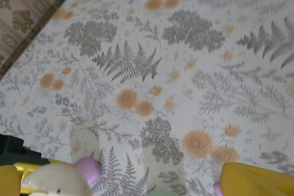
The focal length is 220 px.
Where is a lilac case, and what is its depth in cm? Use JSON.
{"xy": [88, 168], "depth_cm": 35.6}
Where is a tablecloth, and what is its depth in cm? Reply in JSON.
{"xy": [178, 29], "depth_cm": 44.3}
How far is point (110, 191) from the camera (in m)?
0.351
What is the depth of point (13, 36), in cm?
64.8
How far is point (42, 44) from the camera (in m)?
0.592
